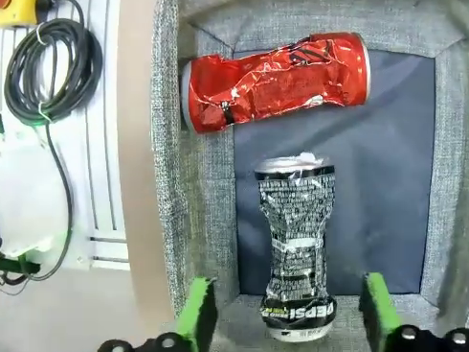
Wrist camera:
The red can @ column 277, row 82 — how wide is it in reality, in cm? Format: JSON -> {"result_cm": 4.3}
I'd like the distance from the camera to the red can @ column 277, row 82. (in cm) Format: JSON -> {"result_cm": 21.5}
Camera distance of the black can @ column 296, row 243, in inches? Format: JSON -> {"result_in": 9.1}
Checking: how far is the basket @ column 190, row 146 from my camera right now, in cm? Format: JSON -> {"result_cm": 24.6}
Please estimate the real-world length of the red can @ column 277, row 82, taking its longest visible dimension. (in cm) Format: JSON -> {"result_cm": 11.6}
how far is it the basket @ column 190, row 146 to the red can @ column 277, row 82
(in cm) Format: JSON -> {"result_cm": 8.0}
